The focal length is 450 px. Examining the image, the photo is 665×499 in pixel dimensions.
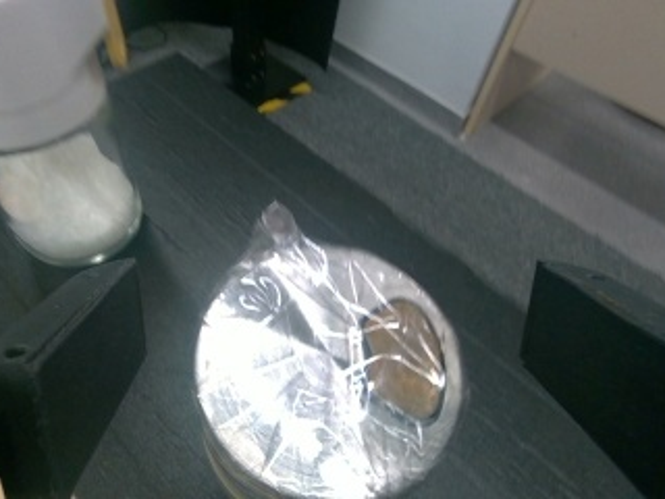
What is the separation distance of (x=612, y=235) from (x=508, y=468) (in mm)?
1562

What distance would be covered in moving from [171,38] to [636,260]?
184.4 cm

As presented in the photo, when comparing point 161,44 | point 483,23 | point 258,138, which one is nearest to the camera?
point 258,138

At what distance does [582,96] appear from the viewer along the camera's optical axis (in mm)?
1985

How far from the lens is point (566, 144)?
1.793 m

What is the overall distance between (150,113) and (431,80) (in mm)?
1542

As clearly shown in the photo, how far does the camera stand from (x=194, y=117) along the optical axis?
327mm

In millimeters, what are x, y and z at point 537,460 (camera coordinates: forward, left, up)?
(218, -94, -98)

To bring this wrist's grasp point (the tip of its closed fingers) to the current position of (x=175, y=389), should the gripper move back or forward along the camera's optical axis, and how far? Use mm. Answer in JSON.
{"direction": "forward", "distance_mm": 101}

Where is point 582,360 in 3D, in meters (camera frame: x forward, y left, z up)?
(0.087, -0.046, -0.020)

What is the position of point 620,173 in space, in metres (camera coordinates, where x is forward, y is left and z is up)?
(1.721, -1.032, 0.274)

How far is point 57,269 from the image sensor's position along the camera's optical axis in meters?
0.240

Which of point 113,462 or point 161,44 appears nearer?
point 113,462

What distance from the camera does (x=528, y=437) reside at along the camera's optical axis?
223mm

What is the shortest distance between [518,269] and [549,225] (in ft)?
0.756

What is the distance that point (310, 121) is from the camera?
5.523 feet

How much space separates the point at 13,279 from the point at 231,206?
130 mm

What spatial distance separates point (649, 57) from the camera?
1.142m

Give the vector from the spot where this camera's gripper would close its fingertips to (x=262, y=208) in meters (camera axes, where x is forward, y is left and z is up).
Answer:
(0.172, 0.043, 0.032)

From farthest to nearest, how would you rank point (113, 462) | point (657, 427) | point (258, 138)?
point (258, 138)
point (113, 462)
point (657, 427)

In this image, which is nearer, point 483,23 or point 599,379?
point 599,379

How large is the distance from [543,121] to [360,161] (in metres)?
0.808

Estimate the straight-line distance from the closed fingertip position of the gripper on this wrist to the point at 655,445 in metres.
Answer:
0.068

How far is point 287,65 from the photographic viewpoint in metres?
1.779

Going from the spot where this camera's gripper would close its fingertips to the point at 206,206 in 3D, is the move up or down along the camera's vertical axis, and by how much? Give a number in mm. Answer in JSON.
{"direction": "up", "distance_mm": 34}

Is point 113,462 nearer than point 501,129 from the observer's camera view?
Yes

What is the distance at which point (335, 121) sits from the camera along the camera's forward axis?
1.697 meters
